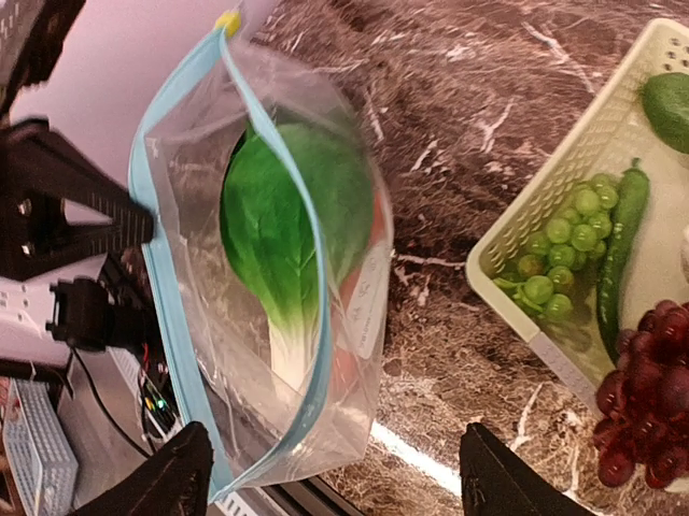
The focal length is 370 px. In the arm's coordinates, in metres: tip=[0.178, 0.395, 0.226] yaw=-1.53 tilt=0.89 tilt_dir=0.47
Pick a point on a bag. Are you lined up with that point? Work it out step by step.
Bag: at (259, 182)
Spot straight below the gripper: (456, 402)
Error right in the image ~ -0.044 m
Error up in the image ~ 0.102 m
Image right, in the arm's axes = (cos(yaw), sin(yaw)) = (cos(-1.53), sin(-1.53)) = (0.041, -0.999)
Image up, in the arm's axes = (-sin(yaw), cos(yaw)) = (0.999, 0.041)
Move = error right * image right + error up * image up = -0.044 * (0.041, -0.999) + 0.102 * (0.999, 0.041) = (0.100, 0.048) m
New position = tip + move = (0.178, 0.395) + (0.100, 0.048) = (0.278, 0.443) m
Length of the move = sqrt(0.100**2 + 0.048**2) = 0.111 m
Lined up (within 0.02 m)? 0.111 >= 0.02, so no
